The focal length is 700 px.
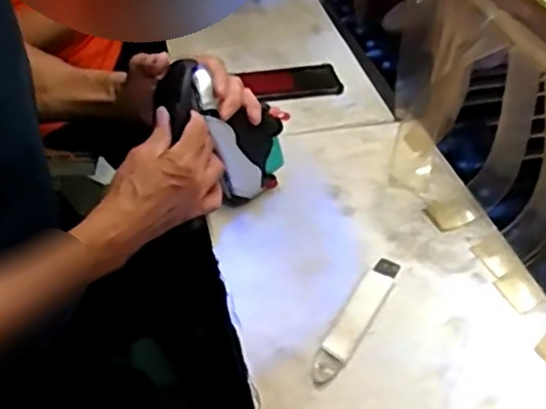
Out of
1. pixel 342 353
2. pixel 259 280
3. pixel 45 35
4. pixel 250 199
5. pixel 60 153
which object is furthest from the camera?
pixel 60 153

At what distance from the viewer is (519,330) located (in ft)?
2.149

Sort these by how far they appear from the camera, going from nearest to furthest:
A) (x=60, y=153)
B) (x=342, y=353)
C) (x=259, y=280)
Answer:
(x=342, y=353), (x=259, y=280), (x=60, y=153)

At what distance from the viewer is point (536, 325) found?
659 millimetres

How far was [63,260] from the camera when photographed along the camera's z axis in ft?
1.956

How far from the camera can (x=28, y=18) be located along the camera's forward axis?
1089mm

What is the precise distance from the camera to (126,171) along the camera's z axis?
2.088 feet

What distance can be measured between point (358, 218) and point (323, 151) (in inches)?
5.02

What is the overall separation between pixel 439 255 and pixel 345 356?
6.79 inches

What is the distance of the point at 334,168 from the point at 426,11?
0.230m

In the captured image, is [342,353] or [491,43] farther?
[491,43]

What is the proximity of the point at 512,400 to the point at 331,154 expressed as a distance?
1.224 feet

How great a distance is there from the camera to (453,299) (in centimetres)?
68.3

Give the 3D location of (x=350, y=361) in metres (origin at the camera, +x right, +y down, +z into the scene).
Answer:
(0.067, 0.136, 0.623)

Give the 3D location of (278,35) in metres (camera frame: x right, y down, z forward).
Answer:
(0.009, -0.284, 1.174)

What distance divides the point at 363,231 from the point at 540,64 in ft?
0.793

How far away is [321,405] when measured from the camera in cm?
59.1

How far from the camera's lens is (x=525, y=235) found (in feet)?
2.389

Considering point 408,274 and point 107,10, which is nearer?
point 408,274

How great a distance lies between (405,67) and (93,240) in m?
0.528

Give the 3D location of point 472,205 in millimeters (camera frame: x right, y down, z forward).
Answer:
(221, 1, 796)

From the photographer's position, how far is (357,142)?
2.892ft

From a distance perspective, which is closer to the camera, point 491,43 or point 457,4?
point 491,43
